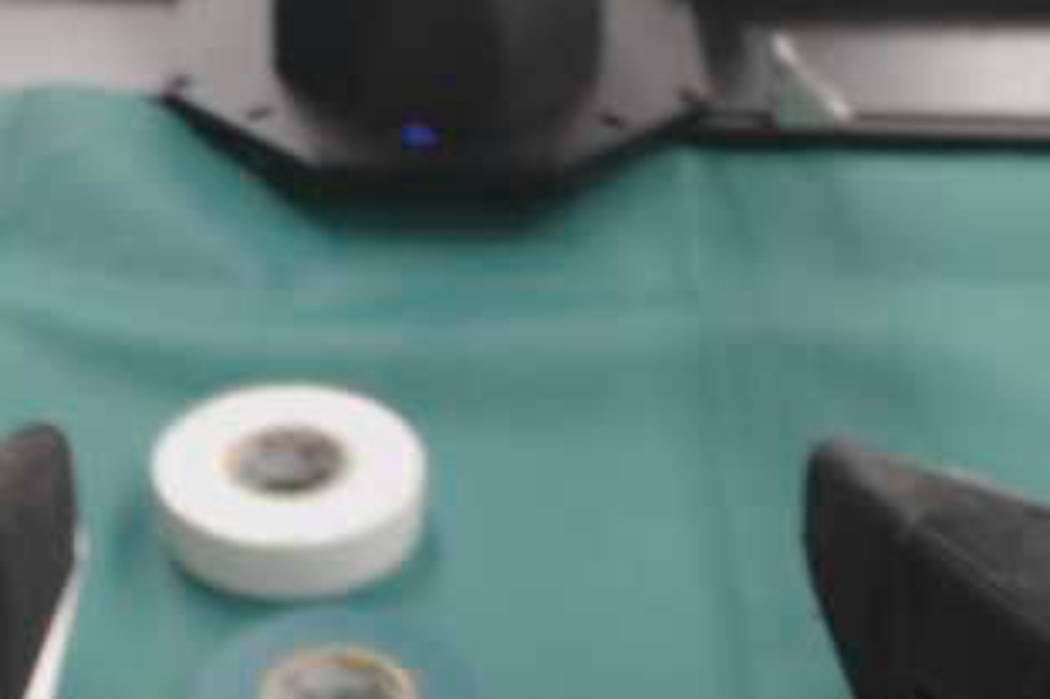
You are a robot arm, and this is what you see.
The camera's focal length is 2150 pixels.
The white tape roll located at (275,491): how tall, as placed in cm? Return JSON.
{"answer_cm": 1.8}
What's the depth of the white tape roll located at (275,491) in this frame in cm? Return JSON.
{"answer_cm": 62.9}
